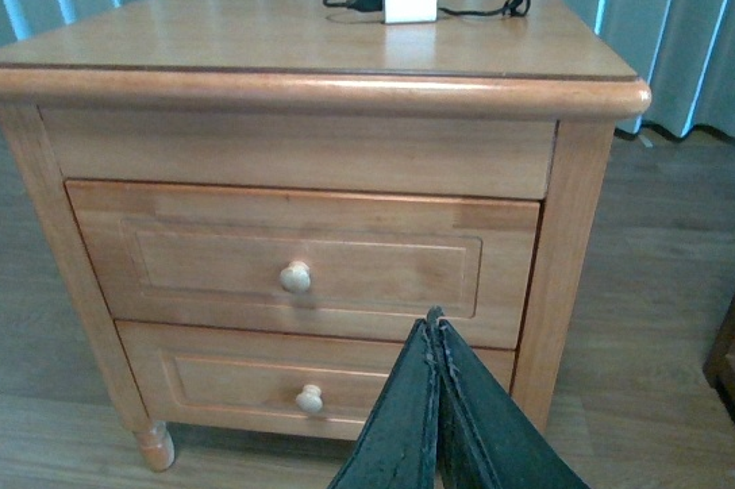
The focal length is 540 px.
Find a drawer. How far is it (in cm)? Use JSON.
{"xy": [183, 253], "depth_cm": 45.0}
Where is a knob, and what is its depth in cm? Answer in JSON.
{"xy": [310, 401], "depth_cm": 51.0}
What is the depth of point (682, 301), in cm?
88.9
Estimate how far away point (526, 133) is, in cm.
35.9
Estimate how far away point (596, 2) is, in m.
1.38
